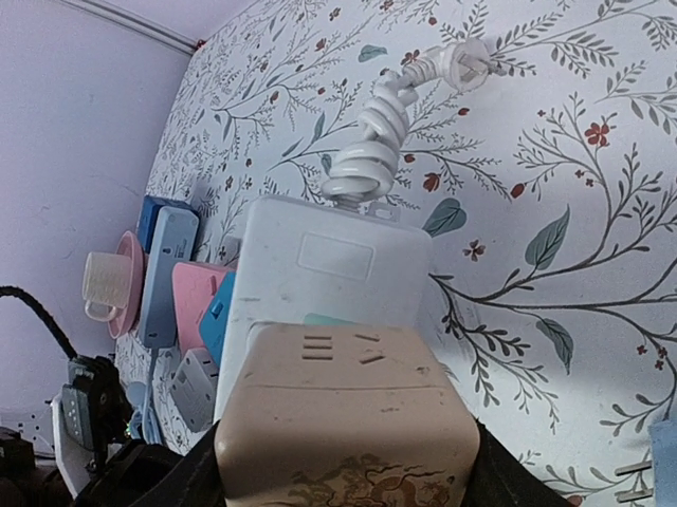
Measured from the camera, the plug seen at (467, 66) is 0.178 metres away.
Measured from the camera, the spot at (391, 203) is 0.218 metres away.
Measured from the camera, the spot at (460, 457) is 0.065 metres away.
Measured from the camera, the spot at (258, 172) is 0.337 metres away.
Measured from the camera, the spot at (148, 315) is 0.372 metres away.
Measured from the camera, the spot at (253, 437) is 0.062 metres away.
